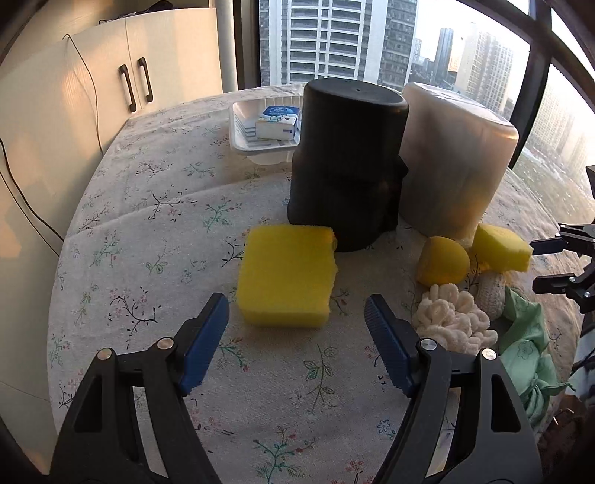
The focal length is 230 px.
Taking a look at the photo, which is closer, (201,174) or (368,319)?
(368,319)

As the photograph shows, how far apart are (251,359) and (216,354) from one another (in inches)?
0.91

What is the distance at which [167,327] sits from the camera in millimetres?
135

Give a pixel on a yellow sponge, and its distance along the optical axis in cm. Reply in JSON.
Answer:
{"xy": [288, 274], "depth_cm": 13.7}

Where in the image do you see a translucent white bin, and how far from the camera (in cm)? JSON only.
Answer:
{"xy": [452, 156], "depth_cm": 13.0}

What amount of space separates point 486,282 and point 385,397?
0.414ft

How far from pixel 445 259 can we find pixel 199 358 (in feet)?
0.510

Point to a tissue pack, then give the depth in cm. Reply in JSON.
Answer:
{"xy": [277, 127], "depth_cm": 27.7}

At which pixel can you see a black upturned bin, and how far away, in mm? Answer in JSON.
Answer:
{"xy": [344, 164], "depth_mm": 128}

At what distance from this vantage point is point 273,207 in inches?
8.27

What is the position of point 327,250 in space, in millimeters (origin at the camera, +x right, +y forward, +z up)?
(21, 150, -8)

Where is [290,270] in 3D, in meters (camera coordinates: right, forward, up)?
(-0.003, 0.139, -0.019)

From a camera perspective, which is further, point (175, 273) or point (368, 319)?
point (175, 273)

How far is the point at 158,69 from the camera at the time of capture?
40.0cm

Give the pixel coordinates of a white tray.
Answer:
(244,140)

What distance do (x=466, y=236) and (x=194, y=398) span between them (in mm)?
276

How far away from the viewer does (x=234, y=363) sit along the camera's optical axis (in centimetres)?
12.4

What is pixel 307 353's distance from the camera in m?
0.130

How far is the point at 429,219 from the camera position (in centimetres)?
17.8

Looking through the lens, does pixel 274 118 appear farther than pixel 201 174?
Yes

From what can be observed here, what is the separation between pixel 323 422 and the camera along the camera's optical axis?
4.00 inches

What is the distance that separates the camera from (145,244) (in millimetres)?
179
